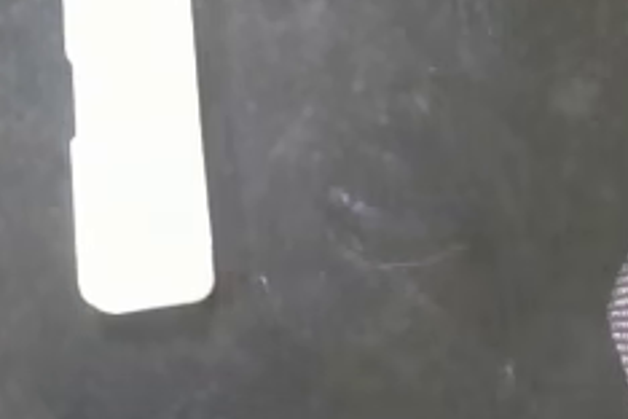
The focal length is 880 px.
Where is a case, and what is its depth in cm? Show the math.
Position in the image: (130, 103)
Opposite edges: (75, 72), (198, 65)
Apparent size = √((198 − 75)² + (72 − 65)²) = 123 px
Physical size ≈ 3.8 cm
Distance = focal length × physical size ÷ apparent size = 880 × 3.8 ÷ 123 = 27.2 cm
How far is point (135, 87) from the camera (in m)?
0.26
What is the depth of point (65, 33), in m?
0.27
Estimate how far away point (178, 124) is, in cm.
25.3
